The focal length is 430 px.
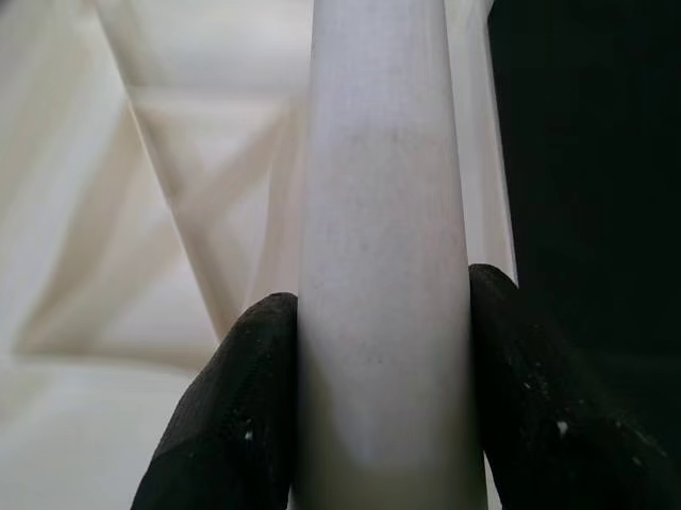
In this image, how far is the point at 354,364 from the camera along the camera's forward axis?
0.238 ft

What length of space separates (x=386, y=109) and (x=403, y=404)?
56mm

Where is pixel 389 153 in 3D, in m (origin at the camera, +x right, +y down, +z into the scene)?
(0.009, -0.019, 0.082)

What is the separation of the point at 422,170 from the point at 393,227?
1.4cm

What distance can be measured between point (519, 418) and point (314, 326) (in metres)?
0.036

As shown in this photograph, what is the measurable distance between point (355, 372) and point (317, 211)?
3.2 centimetres

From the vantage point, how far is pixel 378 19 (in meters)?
0.093

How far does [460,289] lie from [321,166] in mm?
37

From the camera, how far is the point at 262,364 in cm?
6.8

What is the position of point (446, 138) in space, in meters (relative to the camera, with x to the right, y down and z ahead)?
(0.022, -0.023, 0.088)

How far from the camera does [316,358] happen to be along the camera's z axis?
76 millimetres

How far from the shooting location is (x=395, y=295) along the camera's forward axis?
7.4 centimetres

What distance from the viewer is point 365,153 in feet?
0.273

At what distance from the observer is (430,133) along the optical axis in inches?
3.39

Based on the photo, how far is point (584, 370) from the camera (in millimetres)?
60

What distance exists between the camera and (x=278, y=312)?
8.0 centimetres

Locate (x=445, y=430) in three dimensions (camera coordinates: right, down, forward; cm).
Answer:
(1.7, 2.9, 7.0)
